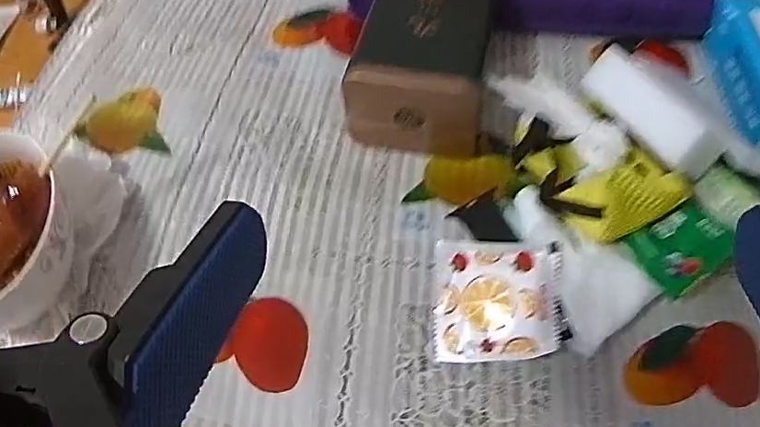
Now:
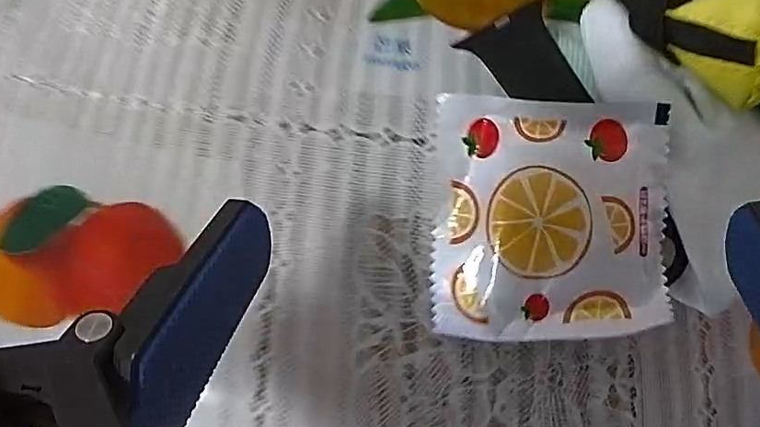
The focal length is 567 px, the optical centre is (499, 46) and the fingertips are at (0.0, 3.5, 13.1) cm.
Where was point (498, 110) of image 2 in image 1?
[468, 248]
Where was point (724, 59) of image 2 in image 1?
[589, 216]
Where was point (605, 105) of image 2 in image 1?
[524, 243]
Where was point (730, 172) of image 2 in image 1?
[594, 277]
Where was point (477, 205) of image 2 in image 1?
[456, 295]
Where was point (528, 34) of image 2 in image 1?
[487, 207]
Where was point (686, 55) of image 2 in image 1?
[570, 215]
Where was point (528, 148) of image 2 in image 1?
[483, 266]
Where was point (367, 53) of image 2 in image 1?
[401, 220]
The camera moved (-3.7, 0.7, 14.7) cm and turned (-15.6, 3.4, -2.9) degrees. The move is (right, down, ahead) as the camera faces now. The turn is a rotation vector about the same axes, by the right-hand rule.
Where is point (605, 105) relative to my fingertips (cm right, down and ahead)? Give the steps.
Same point in image 1: (524, 243)
Lens distortion: small
With the camera's turn undone = (524, 243) rotated by (15.6, -3.4, 2.9) degrees = (484, 81)
Disparity in x = 484 - 605 = -121 px
Pixels from centre = 484 - 499 = -15 px
Depth = (focal length · move right - pixels from centre · move ahead) / disparity = (567 · (-3.7) - (-15) · 14.7) / (-121) = (-2097.9 - (-220.5)) / (-121) = -1877.4 / (-121) = 15.5 cm
Right of the camera = (x - centre x) · depth / focal length = (605 - 499) · 15.5 / 567 = 2.9 cm
Down from the camera = (y - centre y) · depth / focal length = (105 - 46) · 15.5 / 567 = 1.6 cm
Offset = (right, down, depth) - fingertips = (2.9, 1.6, 15.5) - (0.0, 3.5, 13.1) = (2.9, -1.9, 2.4) cm
Would the fingertips close on that exact spot? no
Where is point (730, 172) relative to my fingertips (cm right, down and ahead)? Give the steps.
Same point in image 1: (594, 277)
Lens distortion: noticeable, but triangulation still works here
With the camera's turn undone = (594, 277) rotated by (15.6, -3.4, 2.9) degrees = (547, 114)
Disparity in x = 547 - 730 = -183 px
Pixels from centre = 547 - 499 = 48 px
Depth = (focal length · move right - pixels from centre · move ahead) / disparity = (567 · (-3.7) - 48 · 14.7) / (-183) = (-2097.9 - 705.6) / (-183) = -2803.5 / (-183) = 15.3 cm
Right of the camera ≈ 6.8 cm
Down from the camera ≈ 3.7 cm
Offset = (right, down, depth) - fingertips = (6.8, 3.7, 15.3) - (0.0, 3.5, 13.1) = (6.8, 0.2, 2.2) cm
Would the fingertips close on that exact spot? no
